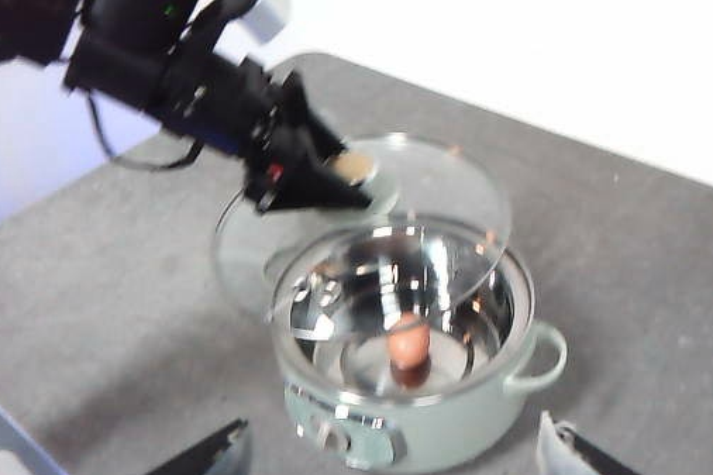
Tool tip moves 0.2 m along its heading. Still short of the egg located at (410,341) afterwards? Yep.
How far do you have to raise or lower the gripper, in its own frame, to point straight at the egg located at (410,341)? 0.163 m down.
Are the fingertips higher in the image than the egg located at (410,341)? Nope.
